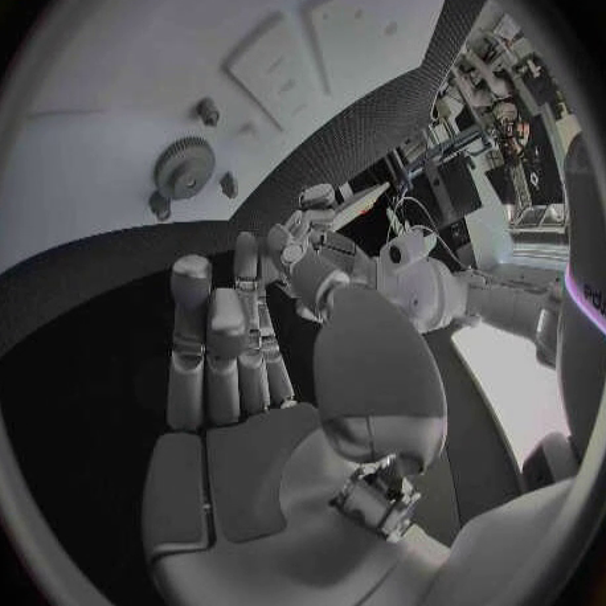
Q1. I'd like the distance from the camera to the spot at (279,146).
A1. About 20.3 cm

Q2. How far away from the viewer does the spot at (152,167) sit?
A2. About 10.1 cm

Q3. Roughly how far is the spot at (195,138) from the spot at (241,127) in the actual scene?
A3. About 4.8 cm

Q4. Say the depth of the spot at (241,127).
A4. About 13.6 cm

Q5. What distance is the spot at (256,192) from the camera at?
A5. About 28.5 cm

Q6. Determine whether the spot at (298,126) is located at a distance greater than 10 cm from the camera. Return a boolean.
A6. True

